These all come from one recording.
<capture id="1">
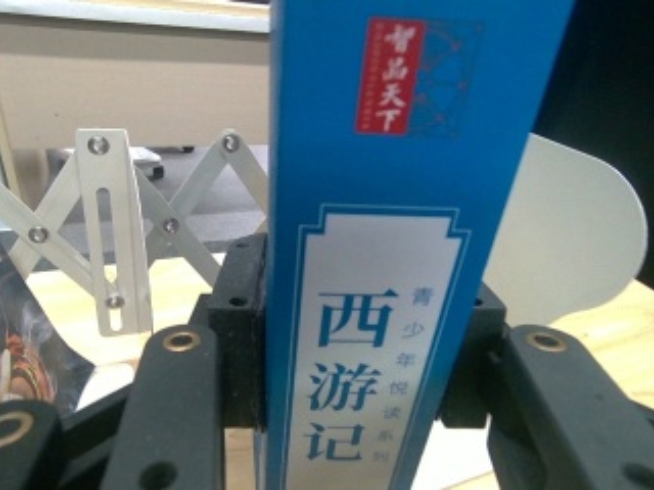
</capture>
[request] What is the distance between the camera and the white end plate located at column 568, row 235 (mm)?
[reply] 233
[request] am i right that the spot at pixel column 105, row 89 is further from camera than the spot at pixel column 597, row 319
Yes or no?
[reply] yes
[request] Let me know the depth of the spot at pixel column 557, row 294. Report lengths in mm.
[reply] 243
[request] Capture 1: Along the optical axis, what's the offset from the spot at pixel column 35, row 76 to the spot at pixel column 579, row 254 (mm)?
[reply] -896
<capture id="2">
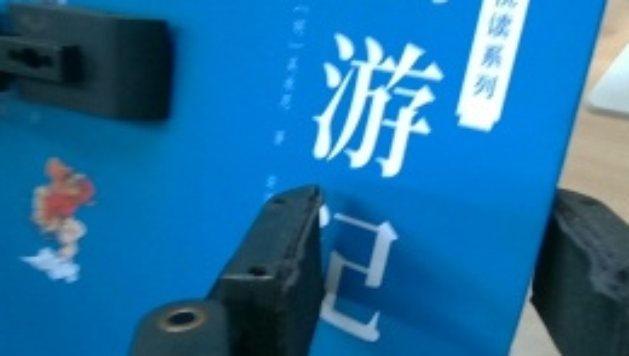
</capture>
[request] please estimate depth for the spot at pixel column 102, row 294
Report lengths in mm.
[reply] 152
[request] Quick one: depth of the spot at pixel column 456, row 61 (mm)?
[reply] 88
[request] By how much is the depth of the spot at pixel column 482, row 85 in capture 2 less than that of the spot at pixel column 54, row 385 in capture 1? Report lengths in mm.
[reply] 142
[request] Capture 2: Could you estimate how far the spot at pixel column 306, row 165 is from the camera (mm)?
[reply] 102
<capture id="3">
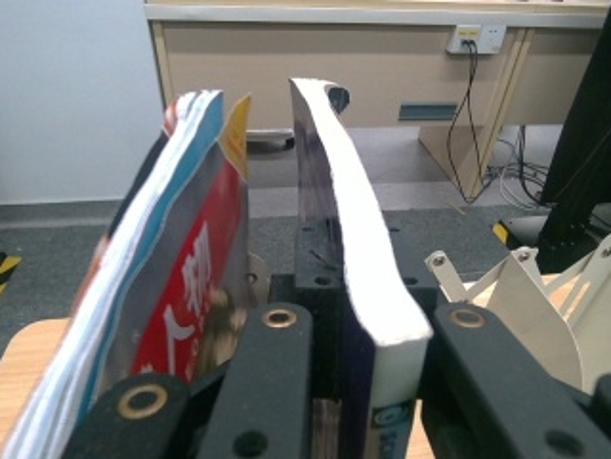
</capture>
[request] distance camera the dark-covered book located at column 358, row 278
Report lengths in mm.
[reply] 74
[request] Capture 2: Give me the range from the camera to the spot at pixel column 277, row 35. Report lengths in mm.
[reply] 115
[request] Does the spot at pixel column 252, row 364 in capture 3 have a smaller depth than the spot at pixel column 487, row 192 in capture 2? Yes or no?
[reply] yes
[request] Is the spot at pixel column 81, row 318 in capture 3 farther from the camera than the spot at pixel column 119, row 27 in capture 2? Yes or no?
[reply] no
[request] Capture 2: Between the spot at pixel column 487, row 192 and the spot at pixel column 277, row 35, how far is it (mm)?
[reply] 58
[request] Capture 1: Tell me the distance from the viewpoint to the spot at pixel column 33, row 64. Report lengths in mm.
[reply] 1108
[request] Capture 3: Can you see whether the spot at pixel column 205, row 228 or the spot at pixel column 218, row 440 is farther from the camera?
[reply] spot at pixel column 205, row 228
